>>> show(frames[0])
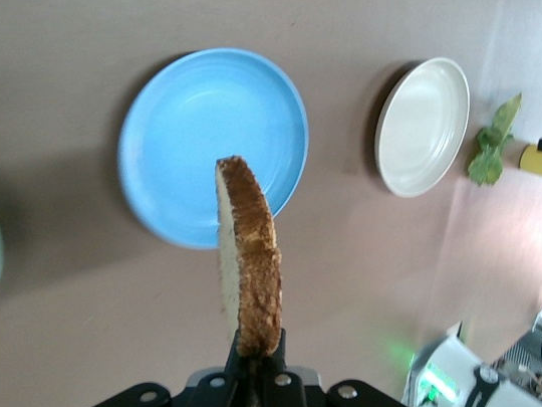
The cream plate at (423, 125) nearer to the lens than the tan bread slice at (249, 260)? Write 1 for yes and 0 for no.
0
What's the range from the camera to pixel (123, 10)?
32 cm.
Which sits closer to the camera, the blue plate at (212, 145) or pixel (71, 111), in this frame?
Pixel (71, 111).
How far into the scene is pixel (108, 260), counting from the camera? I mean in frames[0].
38 cm.
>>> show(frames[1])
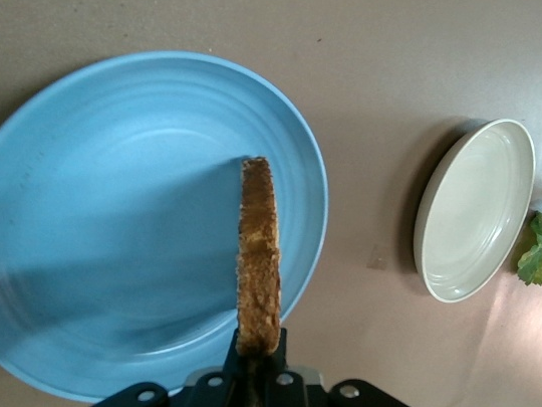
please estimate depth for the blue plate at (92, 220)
20 cm.
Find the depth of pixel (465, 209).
41 cm.
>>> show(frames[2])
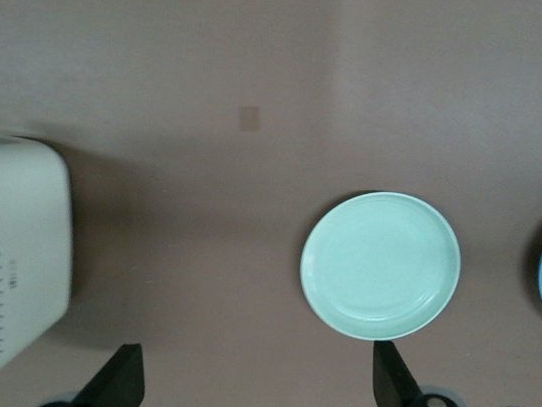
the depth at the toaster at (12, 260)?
40 cm.
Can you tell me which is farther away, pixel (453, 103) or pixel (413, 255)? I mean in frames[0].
Pixel (413, 255).
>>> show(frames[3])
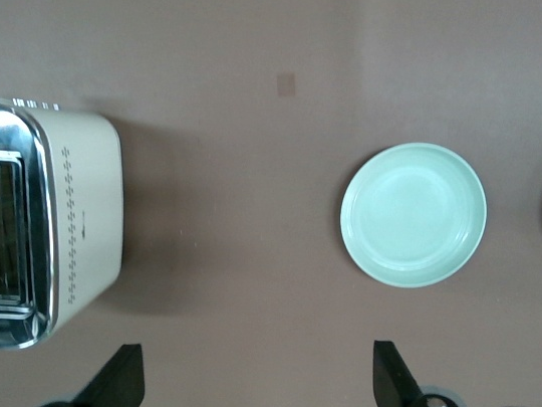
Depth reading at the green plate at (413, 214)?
54 cm.
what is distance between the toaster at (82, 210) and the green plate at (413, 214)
42 cm.
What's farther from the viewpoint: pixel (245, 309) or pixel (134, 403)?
Pixel (245, 309).
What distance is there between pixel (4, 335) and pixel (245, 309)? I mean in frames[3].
29 cm.
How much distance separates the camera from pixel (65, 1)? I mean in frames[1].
18 cm.
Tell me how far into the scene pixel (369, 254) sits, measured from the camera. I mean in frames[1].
35 cm.
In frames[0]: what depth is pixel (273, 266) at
15 cm.
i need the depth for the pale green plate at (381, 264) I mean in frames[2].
50 cm.
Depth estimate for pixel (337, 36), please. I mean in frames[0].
44 cm.
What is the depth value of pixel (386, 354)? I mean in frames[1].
42 cm.
